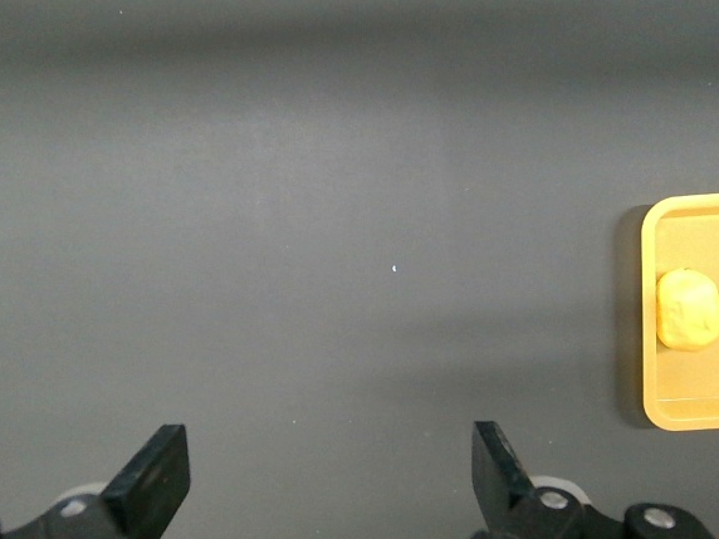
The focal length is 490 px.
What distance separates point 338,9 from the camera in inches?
21.06

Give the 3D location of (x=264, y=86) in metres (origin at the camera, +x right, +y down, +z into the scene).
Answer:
(-0.107, -0.206, 0.546)

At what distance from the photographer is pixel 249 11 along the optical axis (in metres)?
0.54

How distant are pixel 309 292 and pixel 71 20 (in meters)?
0.41

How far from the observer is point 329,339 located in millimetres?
576

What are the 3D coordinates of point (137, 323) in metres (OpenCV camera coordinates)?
(-0.265, 0.065, 0.581)

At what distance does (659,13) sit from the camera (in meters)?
0.52

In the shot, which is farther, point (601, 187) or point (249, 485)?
point (249, 485)

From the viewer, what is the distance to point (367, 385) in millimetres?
581

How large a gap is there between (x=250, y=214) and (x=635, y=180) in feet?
1.44

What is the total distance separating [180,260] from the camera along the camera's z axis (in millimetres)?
571

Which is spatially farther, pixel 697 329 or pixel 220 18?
pixel 220 18

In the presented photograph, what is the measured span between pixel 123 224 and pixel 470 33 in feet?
1.48

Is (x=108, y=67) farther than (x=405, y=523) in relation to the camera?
No

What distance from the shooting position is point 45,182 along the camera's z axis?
1.857ft

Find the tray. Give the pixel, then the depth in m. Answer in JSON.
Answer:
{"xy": [697, 411], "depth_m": 0.553}

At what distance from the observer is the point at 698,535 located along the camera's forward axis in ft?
0.30

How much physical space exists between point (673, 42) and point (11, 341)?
838mm
